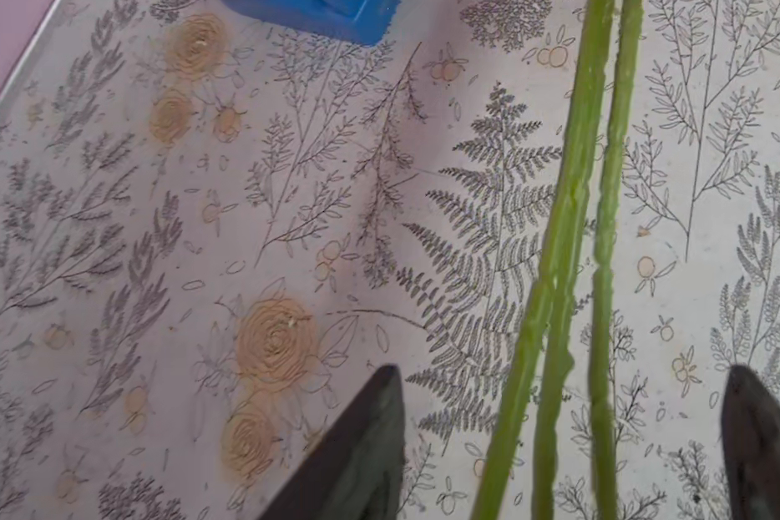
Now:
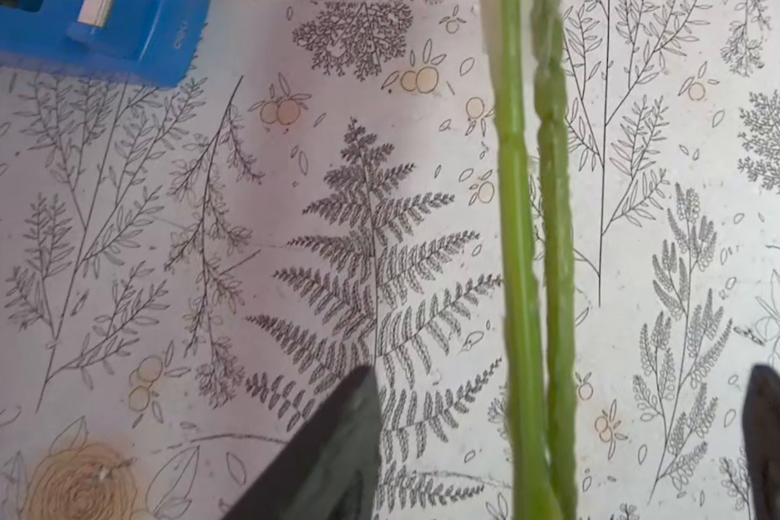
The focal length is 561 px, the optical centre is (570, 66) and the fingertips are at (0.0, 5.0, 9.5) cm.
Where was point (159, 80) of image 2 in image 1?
[363, 39]
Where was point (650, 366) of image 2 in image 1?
[727, 323]
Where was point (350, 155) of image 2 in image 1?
[492, 109]
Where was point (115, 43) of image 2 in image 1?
[343, 3]
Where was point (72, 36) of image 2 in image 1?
out of view
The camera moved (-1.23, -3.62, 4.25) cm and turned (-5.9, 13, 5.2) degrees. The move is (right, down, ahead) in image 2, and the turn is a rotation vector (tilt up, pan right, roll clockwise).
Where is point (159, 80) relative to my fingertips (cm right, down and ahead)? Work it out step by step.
Same point in image 1: (363, 39)
Lens distortion: small
Corrected for the turn = (363, 39) rotated by (5.9, -13, -5.2) degrees = (195, 1)
Shift in y = 1 - 80 = -79 px
Pixels from centre = 1 - 66 = -65 px
Depth = (focal length * move down - pixels from centre * move ahead) / shift = (561 * (-3.62) - (-65) * 4.25) / (-79) = (-2030.82 - (-276.25)) / (-79) = -1754.57 / (-79) = 22.2 cm
Right of the camera = (x - centre x) * depth / focal length = (159 - 570) * 22.2 / 561 = -16.3 cm
Down from the camera = (y - centre y) * depth / focal length = (80 - 66) * 22.2 / 561 = 0.6 cm
From the fingertips = (right, down, depth) - fingertips = (-16.3, 0.6, 22.2) - (0.0, 5.0, 9.5) = (-16.3, -4.4, 12.7) cm
Between the fingers? no
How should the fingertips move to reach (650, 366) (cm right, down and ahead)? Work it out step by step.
Same point in image 1: (727, 323)
Lens distortion: small
Corrected for the turn = (727, 323) rotated by (5.9, -13, -5.2) degrees = (611, 239)
Shift in y = 239 - 366 = -127 px
Pixels from centre = 239 - 66 = 173 px
Depth = (focal length * move down - pixels from centre * move ahead) / shift = (561 * (-3.62) - 173 * 4.25) / (-127) = (-2030.82 - 735.25) / (-127) = -2766.07 / (-127) = 21.8 cm
Right of the camera ≈ 3.1 cm
Down from the camera ≈ 11.0 cm
From the fingertips = (right, down, depth) - fingertips = (3.1, 11.0, 21.8) - (0.0, 5.0, 9.5) = (3.1, 6.0, 12.3) cm
Between the fingers? no
